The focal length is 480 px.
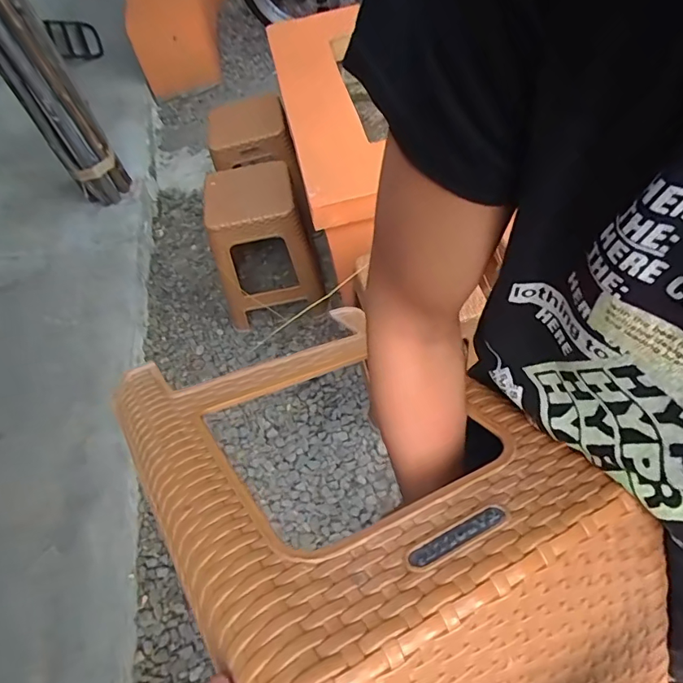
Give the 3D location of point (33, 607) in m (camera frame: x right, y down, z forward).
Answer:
(-0.816, 0.706, 1.271)

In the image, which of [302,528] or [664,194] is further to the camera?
[302,528]

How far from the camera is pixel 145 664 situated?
121.2cm

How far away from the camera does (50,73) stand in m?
1.544

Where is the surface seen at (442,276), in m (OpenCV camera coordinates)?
(0.061, -0.039, 0.289)

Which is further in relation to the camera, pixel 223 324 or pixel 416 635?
pixel 223 324

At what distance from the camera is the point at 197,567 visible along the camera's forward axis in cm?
30.3

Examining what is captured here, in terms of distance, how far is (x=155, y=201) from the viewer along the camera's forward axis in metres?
2.158

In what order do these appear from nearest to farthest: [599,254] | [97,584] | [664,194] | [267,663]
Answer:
[664,194] → [599,254] → [267,663] → [97,584]

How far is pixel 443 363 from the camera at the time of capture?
371 millimetres

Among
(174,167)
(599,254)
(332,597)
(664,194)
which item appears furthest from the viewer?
(174,167)

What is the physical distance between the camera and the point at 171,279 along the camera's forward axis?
6.308ft

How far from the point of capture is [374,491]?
1410 millimetres

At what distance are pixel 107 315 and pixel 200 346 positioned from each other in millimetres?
372

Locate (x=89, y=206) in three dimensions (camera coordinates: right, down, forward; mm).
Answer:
(-1071, -571, 2033)

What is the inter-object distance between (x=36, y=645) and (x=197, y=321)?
106.1 centimetres

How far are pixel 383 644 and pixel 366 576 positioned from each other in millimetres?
39

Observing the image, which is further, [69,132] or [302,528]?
[69,132]

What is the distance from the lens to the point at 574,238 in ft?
0.715

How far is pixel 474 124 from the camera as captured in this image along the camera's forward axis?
211mm

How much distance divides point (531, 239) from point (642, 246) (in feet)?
0.214

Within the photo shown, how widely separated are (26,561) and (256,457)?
0.676 m

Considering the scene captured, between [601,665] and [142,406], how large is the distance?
0.446 metres
